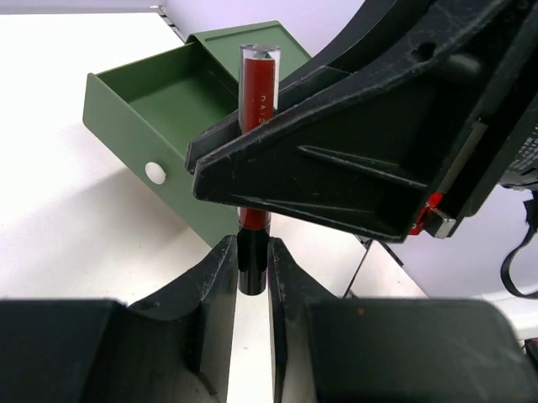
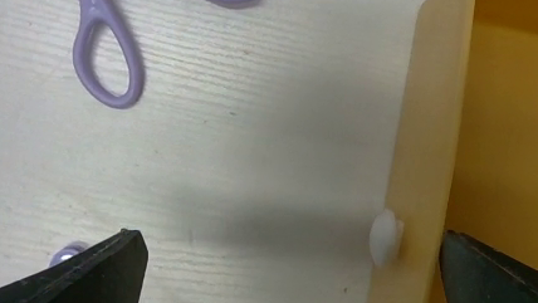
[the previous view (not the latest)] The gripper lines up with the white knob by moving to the left.
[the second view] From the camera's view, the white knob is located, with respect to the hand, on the right.
